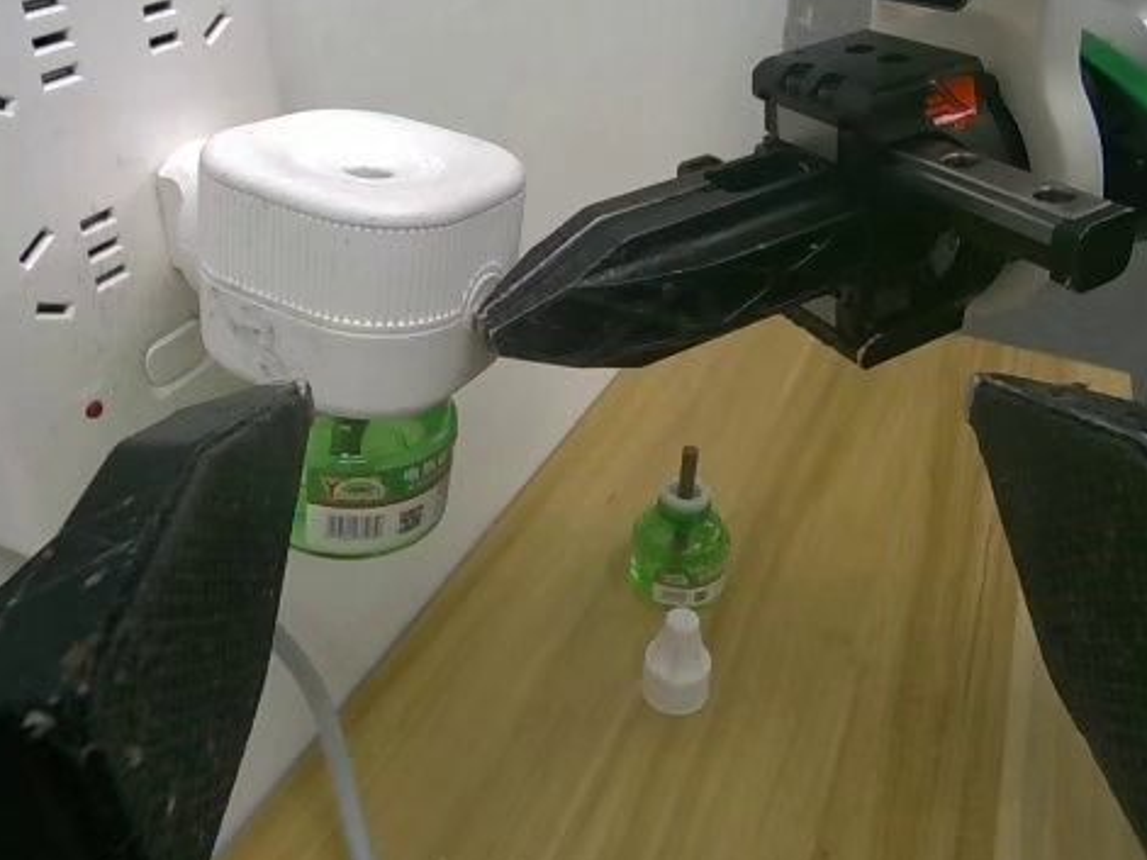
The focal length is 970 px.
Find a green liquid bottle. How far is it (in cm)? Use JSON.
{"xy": [371, 476], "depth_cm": 18.0}
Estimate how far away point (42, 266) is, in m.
0.19
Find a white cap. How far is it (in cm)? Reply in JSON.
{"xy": [678, 659], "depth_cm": 36.9}
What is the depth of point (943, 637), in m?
0.40
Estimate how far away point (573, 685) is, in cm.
38.2
